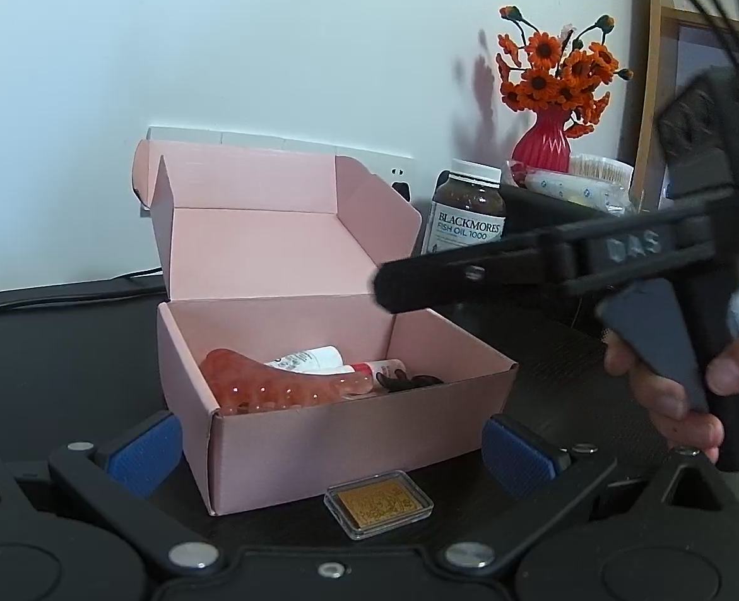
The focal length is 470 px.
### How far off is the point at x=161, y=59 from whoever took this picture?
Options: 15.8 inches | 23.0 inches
15.8 inches

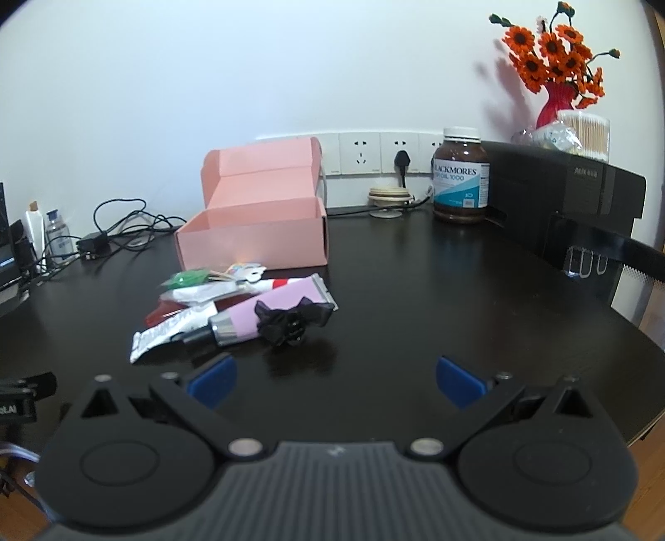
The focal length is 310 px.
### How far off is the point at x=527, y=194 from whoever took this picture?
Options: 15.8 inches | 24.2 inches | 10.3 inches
15.8 inches

